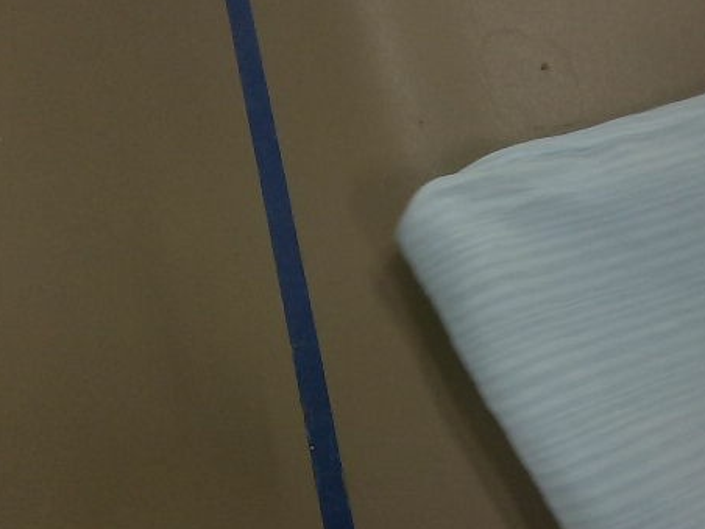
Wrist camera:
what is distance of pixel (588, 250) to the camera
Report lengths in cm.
28.1
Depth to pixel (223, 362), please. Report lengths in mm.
259
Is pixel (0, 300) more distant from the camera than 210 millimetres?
Yes
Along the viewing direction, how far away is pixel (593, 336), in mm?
270
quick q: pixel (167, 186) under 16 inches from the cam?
Yes
